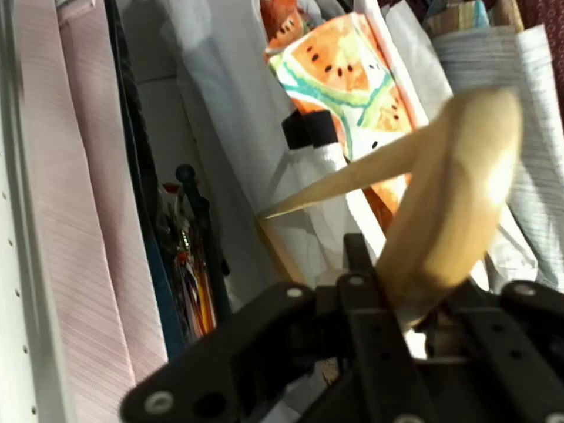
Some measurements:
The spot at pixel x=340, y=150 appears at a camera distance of 341 mm.
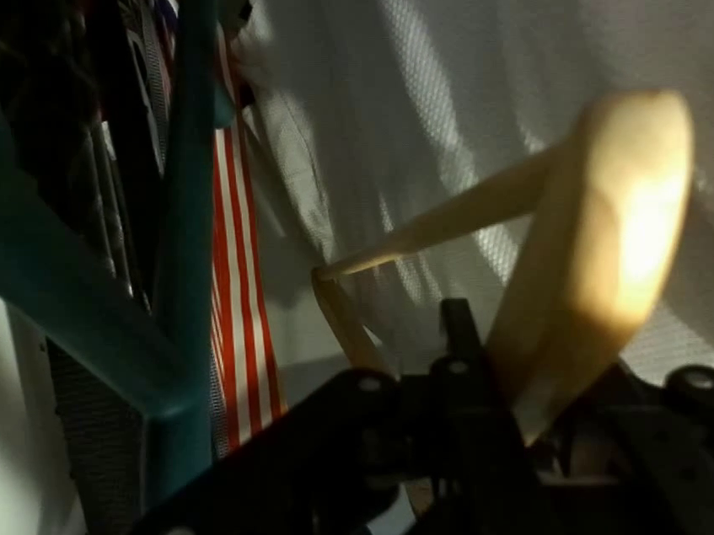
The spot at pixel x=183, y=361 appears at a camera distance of 172 mm.
